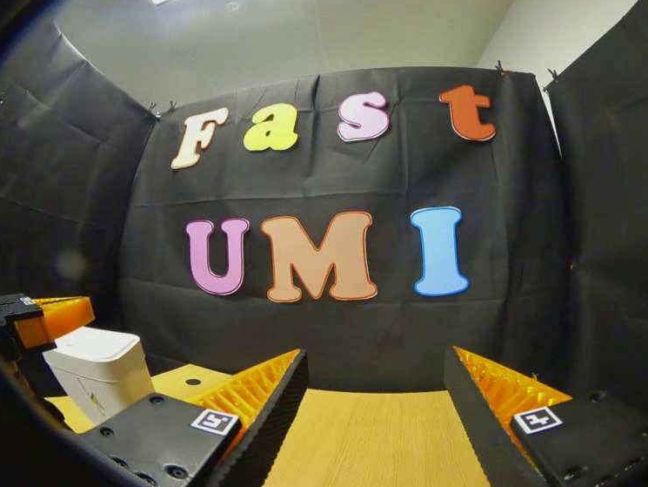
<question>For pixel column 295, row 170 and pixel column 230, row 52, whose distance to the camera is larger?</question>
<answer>Pixel column 230, row 52.</answer>
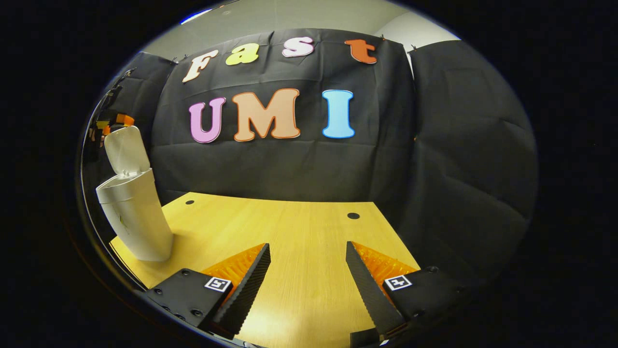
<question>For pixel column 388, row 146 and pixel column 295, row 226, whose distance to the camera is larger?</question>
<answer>Pixel column 388, row 146.</answer>
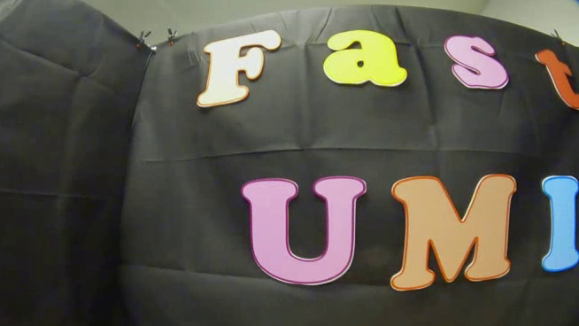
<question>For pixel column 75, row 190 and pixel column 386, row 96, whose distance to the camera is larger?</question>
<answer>Pixel column 386, row 96.</answer>
